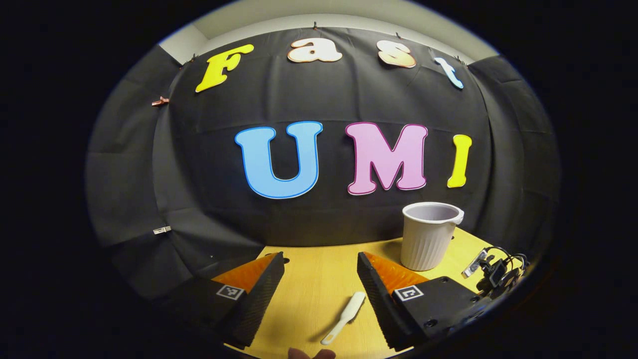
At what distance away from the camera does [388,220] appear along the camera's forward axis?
648mm

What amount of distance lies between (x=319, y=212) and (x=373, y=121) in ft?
1.479

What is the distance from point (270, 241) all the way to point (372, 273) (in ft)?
2.288

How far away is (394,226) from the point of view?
26.03 inches

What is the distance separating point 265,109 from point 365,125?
1.180 ft

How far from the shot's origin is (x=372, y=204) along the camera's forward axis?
624mm

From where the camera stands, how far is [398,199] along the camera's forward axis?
1.994ft

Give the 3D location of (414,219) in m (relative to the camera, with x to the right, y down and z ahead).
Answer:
(0.313, 0.134, 0.444)

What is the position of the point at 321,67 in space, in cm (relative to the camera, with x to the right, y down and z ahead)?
(1.0, -48.5, 44.3)

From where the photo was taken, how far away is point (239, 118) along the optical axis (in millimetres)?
502

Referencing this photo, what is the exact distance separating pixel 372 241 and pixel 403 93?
0.756 metres

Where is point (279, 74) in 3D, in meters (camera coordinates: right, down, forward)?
(-0.146, -0.462, 0.450)

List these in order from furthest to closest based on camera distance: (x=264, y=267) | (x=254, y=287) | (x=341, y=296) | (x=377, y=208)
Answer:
(x=377, y=208), (x=341, y=296), (x=264, y=267), (x=254, y=287)

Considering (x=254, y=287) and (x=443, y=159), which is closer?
(x=254, y=287)

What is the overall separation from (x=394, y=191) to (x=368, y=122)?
1.058 ft

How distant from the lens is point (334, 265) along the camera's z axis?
0.583m

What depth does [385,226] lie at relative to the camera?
65.9 centimetres

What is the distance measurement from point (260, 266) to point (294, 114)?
0.528 meters

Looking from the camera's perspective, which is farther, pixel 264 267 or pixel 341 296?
pixel 341 296

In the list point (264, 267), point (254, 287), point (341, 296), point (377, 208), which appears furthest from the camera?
point (377, 208)

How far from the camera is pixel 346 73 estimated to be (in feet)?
1.457

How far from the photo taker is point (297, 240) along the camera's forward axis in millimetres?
697

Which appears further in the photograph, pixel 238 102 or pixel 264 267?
pixel 238 102
